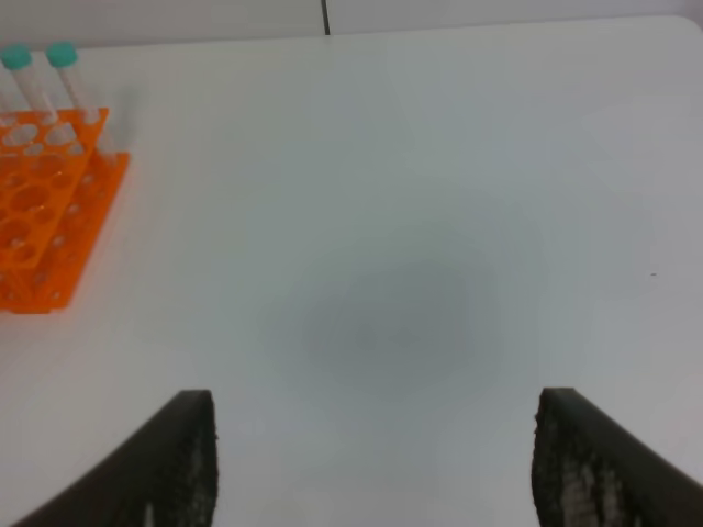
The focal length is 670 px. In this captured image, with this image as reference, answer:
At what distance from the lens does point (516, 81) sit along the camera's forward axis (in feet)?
2.032

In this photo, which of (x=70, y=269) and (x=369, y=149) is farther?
(x=369, y=149)

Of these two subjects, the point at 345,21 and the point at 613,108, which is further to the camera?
the point at 345,21

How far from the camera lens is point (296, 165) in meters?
0.563

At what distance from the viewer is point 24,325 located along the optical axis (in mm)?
471

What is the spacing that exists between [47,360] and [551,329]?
1.096 ft

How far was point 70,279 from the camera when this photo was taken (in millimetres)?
488

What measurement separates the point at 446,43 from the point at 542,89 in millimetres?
116

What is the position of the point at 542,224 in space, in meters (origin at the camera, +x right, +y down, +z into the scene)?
(0.140, -0.030, 0.502)

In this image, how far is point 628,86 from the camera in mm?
603

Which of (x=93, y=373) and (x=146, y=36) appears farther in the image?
(x=146, y=36)

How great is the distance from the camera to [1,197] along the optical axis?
1.584 feet

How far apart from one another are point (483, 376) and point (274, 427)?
0.439 ft

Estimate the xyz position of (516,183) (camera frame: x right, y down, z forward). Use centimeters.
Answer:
(12.9, -6.4, 53.2)

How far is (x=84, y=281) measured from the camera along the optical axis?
0.494m

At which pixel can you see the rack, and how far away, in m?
(44, 230), 0.462 m

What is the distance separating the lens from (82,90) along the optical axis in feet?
1.719
